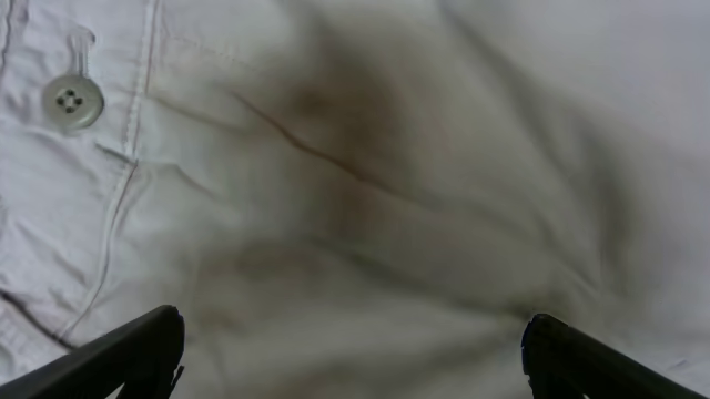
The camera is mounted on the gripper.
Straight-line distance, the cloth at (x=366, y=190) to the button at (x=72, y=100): 4.3 in.
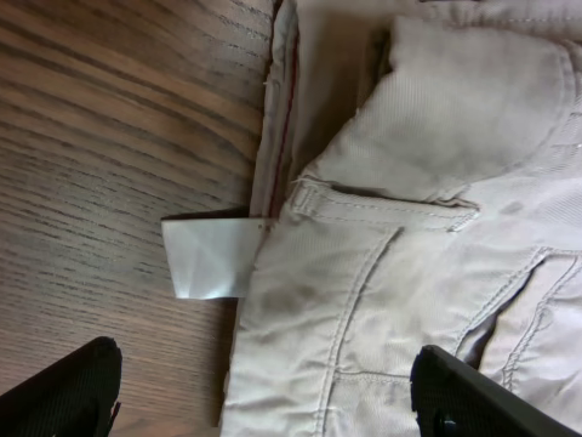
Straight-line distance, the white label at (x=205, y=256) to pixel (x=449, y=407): 3.8 in.
